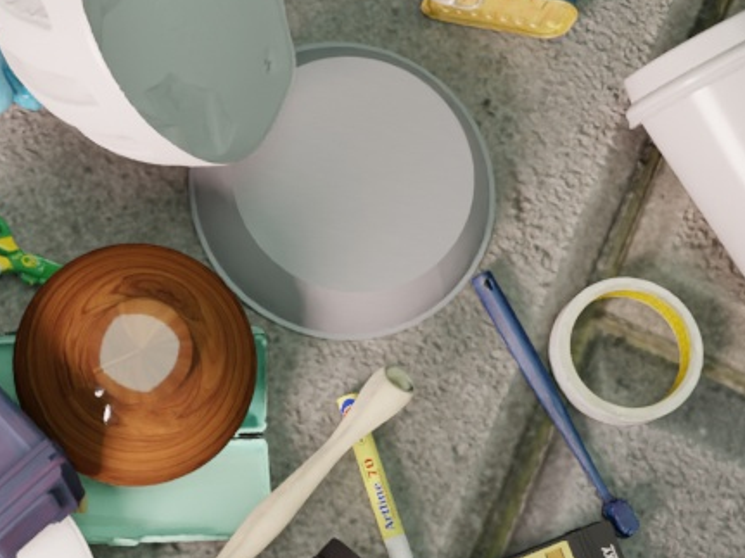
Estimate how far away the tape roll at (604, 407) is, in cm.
101.1
